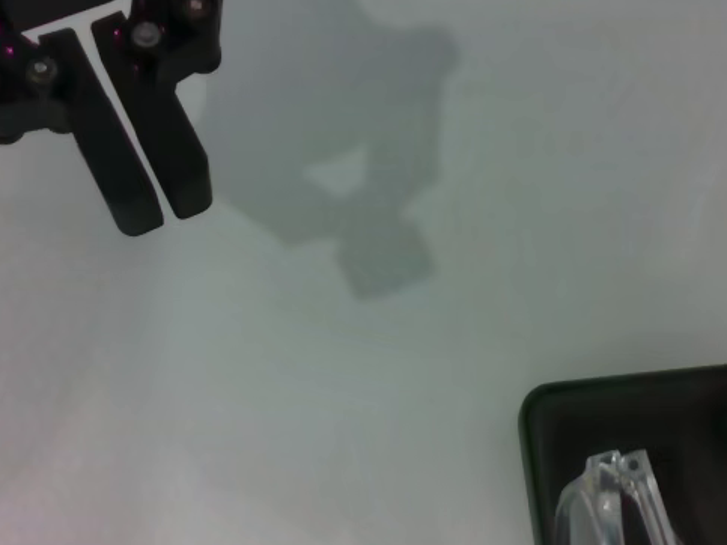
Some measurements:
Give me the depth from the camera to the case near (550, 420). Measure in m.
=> Roughly 0.243 meters.
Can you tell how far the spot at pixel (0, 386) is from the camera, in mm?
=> Roughly 271 millimeters.
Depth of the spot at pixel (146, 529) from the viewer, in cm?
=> Roughly 25.5 centimeters.
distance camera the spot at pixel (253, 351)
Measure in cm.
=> Roughly 26.8 centimeters.
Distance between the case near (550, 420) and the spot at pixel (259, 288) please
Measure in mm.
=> Roughly 94 millimeters.
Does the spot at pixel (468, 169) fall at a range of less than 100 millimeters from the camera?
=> No.
